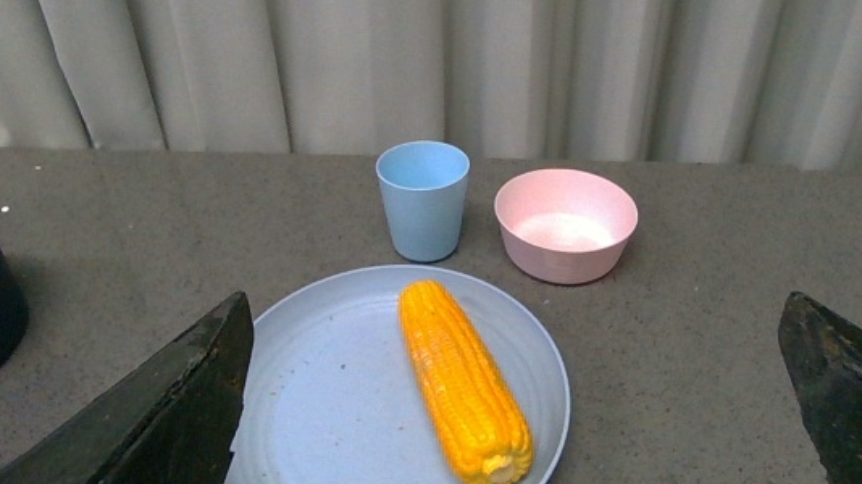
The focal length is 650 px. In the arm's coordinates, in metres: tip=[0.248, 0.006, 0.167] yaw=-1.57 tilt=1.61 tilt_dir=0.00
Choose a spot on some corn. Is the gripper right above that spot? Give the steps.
Corn: at (464, 383)
Going straight down, the gripper lands: below the picture
Gap right in the picture ≈ -0.006 m
Gap up in the picture ≈ 0.197 m
Picture right, in the arm's axes = (cos(yaw), sin(yaw)) = (cos(-1.57), sin(-1.57)) = (0.001, -1.000)
Picture up, in the arm's axes = (-sin(yaw), cos(yaw)) = (1.000, 0.001)
Move = gap right × picture right + gap up × picture up = -0.006 × (0.001, -1.000) + 0.197 × (1.000, 0.001) = (0.197, 0.006) m
New position = tip + move = (0.248, 0.006) + (0.197, 0.006) = (0.445, 0.012) m
Length of the move = √(0.197² + 0.006²) = 0.197 m
Lined up (within 0.02 m)? 0.197 ≥ 0.02, so no
